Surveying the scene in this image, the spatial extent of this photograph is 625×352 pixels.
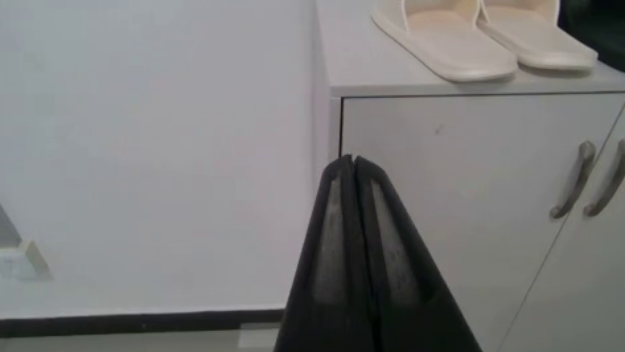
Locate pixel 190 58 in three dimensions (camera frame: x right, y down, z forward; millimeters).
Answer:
(-161, -153, 563)

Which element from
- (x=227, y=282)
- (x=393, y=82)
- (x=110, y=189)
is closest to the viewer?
(x=393, y=82)

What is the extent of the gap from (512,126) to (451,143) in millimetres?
51

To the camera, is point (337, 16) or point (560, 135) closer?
point (560, 135)

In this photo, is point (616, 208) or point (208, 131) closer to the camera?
point (616, 208)

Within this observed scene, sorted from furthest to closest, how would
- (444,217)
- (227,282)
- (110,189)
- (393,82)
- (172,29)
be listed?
(227,282), (110,189), (172,29), (444,217), (393,82)

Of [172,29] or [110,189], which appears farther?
[110,189]

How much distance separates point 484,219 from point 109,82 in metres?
0.498

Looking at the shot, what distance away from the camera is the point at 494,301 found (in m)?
0.501

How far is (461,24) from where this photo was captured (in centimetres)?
37.9

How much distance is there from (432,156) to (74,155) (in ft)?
1.747

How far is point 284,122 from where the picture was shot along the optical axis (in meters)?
0.624

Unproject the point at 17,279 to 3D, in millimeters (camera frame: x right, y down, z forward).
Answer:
(-551, 194, 783)

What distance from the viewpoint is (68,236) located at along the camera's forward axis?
727mm

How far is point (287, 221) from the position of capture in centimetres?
73.7

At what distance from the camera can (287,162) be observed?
2.181 feet

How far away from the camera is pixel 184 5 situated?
526 mm

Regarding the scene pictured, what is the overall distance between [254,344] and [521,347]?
528 mm

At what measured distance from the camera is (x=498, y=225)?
16.48 inches

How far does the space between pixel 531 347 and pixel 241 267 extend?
1.644ft

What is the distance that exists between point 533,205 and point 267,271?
21.00 inches

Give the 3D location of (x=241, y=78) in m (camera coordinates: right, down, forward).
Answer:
(-0.098, -0.132, 0.583)

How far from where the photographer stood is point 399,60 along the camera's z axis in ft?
1.149
